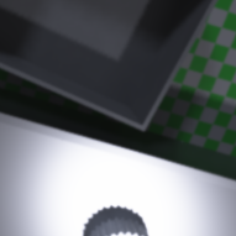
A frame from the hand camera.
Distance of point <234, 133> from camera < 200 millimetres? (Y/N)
N

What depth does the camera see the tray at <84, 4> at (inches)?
8.6 inches

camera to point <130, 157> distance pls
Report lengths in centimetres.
20.2 centimetres

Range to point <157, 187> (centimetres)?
26.3 centimetres

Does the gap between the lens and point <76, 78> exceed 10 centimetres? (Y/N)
Y

